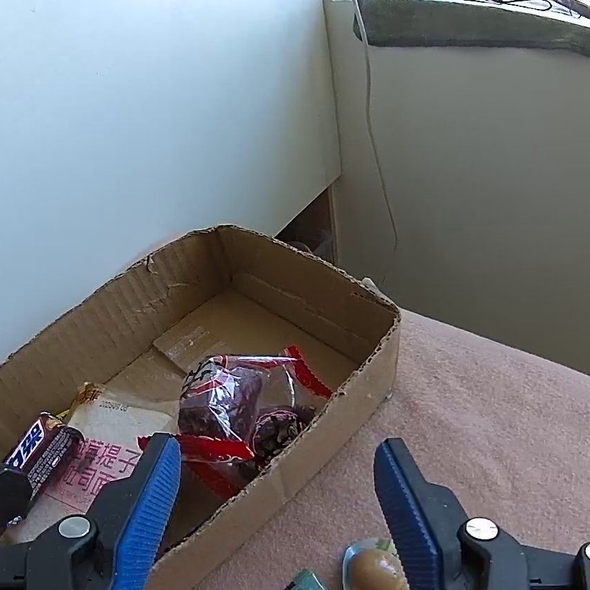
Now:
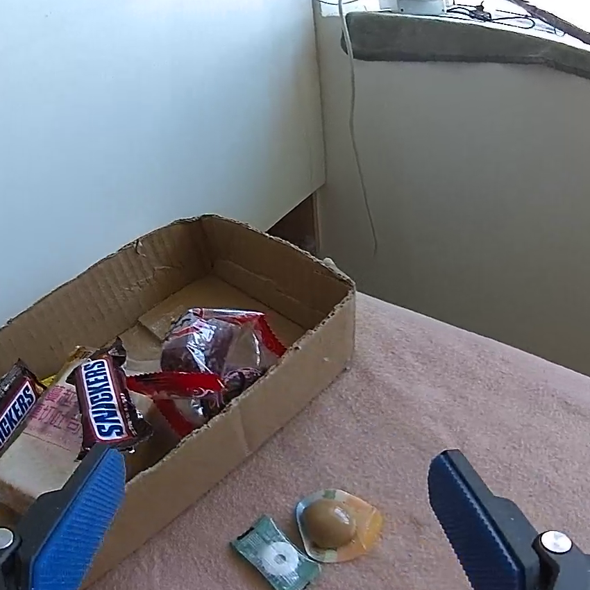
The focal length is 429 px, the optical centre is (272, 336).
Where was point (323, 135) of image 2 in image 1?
[338, 125]
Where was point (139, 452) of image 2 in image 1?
hidden
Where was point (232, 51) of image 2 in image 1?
[240, 40]
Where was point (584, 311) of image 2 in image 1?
out of view
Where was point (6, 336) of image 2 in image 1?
[9, 372]
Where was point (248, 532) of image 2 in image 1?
[288, 589]
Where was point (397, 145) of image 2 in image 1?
[416, 135]
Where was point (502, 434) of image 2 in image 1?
[553, 465]
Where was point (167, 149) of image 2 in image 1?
[175, 149]
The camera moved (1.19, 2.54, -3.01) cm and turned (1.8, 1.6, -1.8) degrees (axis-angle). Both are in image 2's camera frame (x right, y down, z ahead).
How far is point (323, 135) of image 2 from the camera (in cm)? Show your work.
Match in image 1: (338, 125)
Lens distortion: too large to triangulate
Depth ≈ 69.1 cm
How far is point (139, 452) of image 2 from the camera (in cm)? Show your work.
Match in image 1: hidden, so can't triangulate
Depth ≈ 22.2 cm
